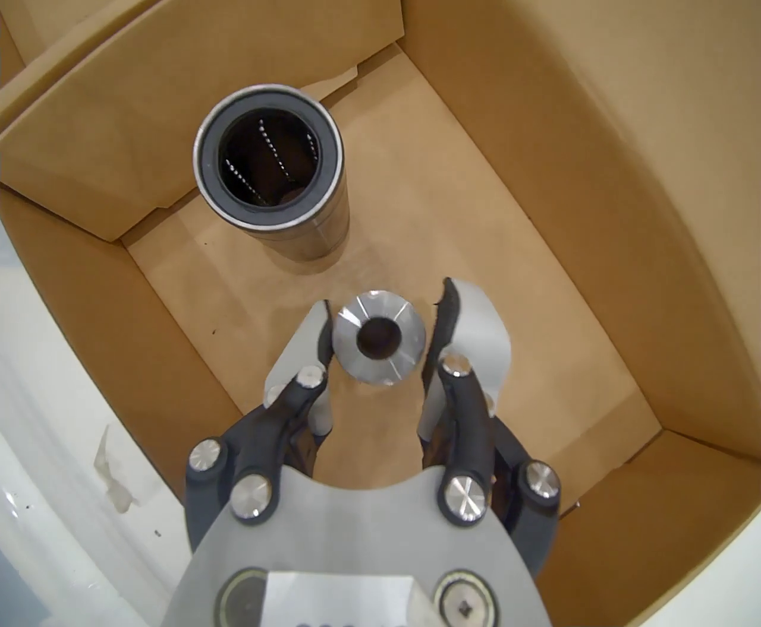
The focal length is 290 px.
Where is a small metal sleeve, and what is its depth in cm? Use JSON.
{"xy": [379, 343], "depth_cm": 11.4}
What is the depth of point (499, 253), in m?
0.16
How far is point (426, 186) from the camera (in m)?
0.16
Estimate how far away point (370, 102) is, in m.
0.16
